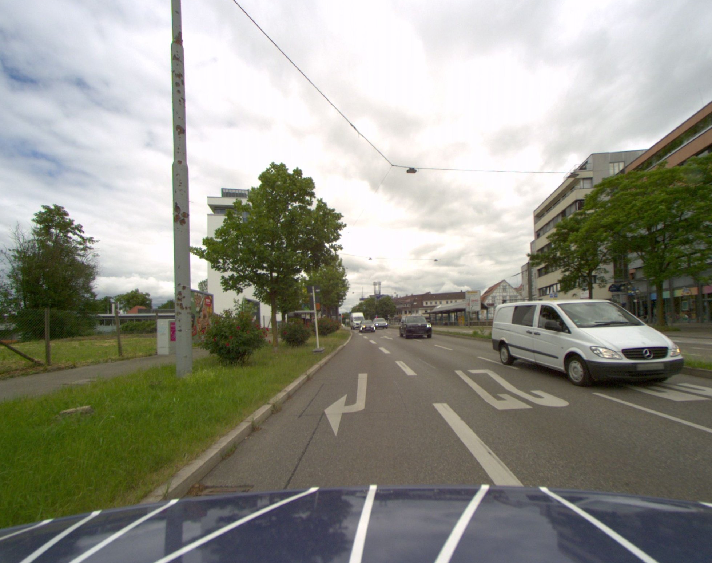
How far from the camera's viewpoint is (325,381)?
8888 mm

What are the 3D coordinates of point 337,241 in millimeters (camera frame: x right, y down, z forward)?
(-727, -1667, 14861)

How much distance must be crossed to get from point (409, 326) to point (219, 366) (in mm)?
16169

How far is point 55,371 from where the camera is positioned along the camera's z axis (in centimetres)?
1009

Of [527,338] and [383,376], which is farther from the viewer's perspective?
[383,376]

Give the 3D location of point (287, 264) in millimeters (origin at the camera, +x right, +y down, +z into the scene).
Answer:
(-2785, -623, 14139)

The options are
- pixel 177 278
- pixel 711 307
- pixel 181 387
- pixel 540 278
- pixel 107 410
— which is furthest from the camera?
pixel 540 278

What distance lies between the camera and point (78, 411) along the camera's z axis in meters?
5.03

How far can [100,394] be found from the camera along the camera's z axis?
658 centimetres

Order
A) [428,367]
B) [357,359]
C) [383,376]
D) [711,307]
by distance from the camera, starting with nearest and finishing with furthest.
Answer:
[383,376] < [428,367] < [357,359] < [711,307]

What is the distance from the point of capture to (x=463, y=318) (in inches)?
2510

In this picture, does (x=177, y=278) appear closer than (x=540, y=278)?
Yes

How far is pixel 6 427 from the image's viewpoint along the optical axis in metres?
4.68

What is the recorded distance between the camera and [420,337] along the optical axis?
25424 mm

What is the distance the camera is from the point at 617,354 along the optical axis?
21.4ft

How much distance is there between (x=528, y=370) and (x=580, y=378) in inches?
105

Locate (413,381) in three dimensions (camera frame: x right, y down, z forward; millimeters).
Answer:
(1559, 2647, 8478)

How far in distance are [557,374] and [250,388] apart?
6.86 m

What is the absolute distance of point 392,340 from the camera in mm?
23821

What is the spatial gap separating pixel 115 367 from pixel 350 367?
26.4ft

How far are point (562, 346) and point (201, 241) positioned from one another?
1456 cm

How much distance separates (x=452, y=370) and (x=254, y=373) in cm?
586

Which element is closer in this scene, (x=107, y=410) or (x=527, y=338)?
(x=107, y=410)
